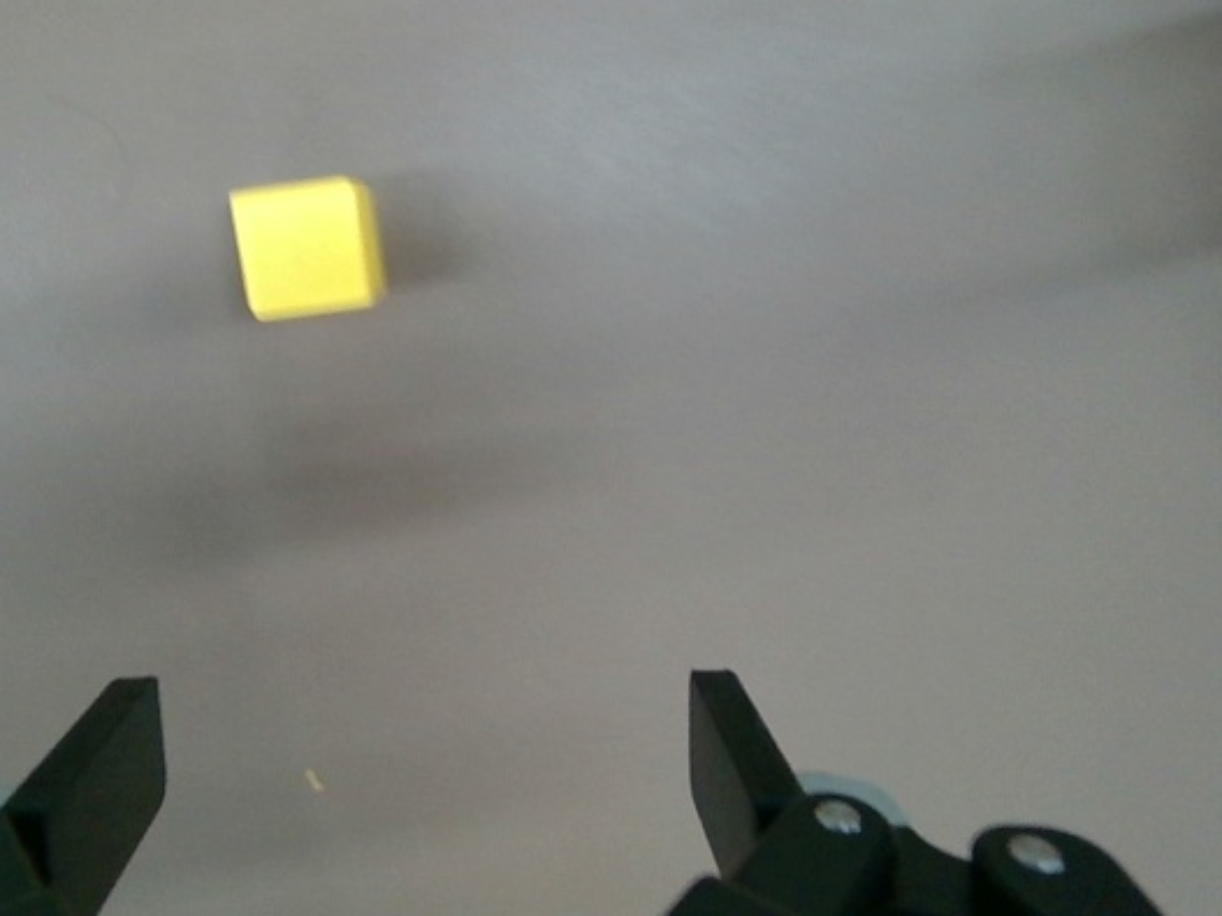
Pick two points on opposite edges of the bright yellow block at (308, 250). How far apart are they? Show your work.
Actual span ≈ 5.2 cm
Opposite edges: (299, 181), (318, 314)
Span in pixels = sqrt((318 - 299)^2 + (314 - 181)^2) = 134 px
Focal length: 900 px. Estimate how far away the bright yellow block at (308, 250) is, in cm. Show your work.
Distance = focal length * actual span / span in pixels = 900 * 5.2 / 134 = 34.9 cm
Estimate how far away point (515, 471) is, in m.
0.41
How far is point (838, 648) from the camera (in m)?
0.43
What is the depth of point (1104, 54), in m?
0.38
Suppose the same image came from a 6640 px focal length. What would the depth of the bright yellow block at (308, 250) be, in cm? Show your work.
Distance = focal length * actual span / span in pixels = 6640 * 5.2 / 134 = 257.7 cm
